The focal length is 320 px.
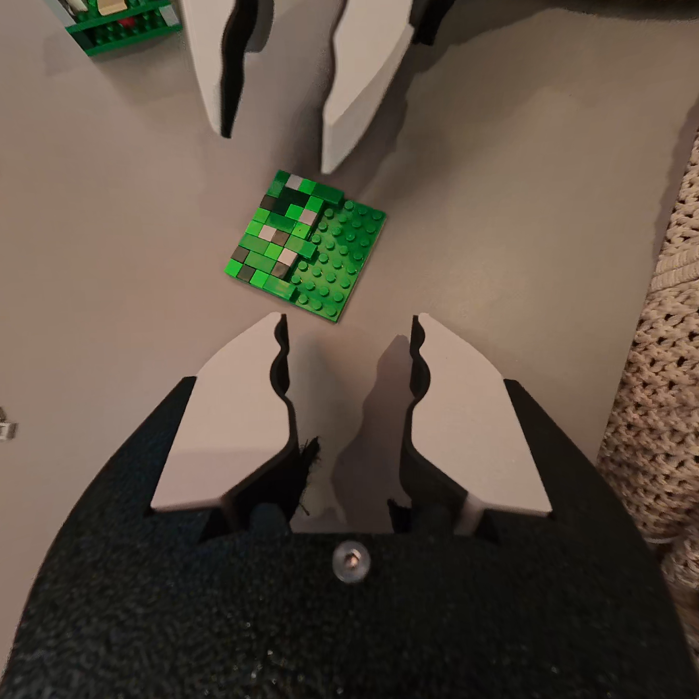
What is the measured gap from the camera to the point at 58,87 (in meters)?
0.196

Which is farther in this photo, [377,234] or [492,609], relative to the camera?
[377,234]

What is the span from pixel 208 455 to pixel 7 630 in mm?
184

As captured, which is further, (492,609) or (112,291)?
(112,291)

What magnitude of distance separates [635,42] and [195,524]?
301 mm

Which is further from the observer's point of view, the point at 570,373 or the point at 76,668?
the point at 570,373

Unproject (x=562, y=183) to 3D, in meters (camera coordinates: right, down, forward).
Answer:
(0.112, -0.088, 0.165)

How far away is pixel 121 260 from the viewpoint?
0.176 m

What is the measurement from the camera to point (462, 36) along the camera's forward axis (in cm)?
18.2

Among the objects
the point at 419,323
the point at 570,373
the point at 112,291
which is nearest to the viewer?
the point at 419,323

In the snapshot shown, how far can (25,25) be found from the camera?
0.206 metres

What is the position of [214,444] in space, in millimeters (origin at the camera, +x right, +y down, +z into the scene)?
(-30, 21, 73)

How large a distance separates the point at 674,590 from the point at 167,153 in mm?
370

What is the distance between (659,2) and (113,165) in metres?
0.329

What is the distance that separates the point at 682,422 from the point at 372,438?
13.1 centimetres

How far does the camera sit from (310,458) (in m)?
0.154

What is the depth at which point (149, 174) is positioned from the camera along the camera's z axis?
0.183 meters

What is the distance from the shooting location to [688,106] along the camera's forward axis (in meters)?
0.166

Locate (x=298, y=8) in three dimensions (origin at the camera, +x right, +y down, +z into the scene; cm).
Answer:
(-3.2, -21.4, 19.3)

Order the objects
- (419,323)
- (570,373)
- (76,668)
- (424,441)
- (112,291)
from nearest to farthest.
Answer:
(76,668)
(424,441)
(419,323)
(570,373)
(112,291)

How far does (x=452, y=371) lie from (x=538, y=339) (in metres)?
0.086

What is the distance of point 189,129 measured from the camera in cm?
18.6

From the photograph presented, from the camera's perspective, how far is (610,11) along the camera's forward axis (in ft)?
0.584
